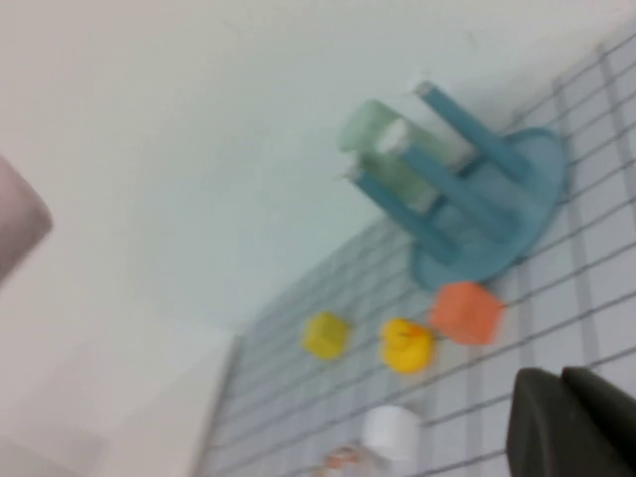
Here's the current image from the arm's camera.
camera range to the stand at 477,213 ... 43.6 centimeters
camera range to the spot at 577,259 ... 38.5 centimeters
camera range to the light green cup at 383,139 ... 42.0 centimeters
camera range to the spot at 143,102 ... 62.5 centimeters
camera range to the spot at 457,190 ... 42.6 centimeters
camera range to the spot at 478,136 ... 45.7 centimeters
line length the stand at 477,213 to the light green cup at 383,139 ... 8.8 centimeters
